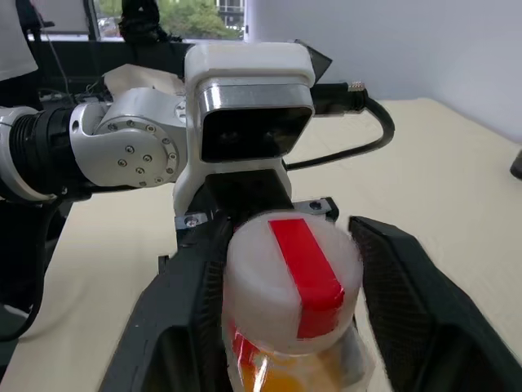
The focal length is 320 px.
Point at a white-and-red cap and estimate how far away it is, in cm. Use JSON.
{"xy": [294, 269], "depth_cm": 8.3}
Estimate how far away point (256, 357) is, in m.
0.091
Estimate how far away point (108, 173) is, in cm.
20.5
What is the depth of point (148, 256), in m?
0.336
